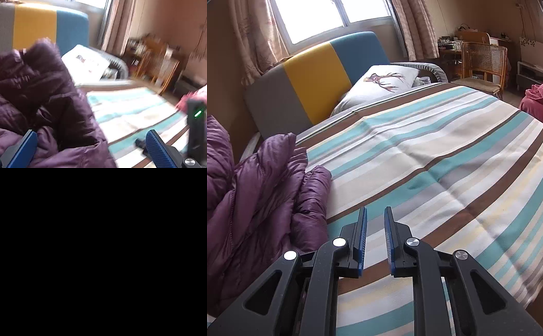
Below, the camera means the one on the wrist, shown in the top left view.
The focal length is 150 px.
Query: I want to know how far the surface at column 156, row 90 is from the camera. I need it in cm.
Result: 143 cm
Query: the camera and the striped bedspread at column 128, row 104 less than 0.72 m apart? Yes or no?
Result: yes
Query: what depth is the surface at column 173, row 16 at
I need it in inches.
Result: 105 in
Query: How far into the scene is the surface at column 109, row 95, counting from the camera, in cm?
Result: 55 cm
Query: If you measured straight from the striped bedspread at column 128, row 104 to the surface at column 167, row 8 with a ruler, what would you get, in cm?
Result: 276 cm
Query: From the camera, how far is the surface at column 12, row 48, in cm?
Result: 93 cm
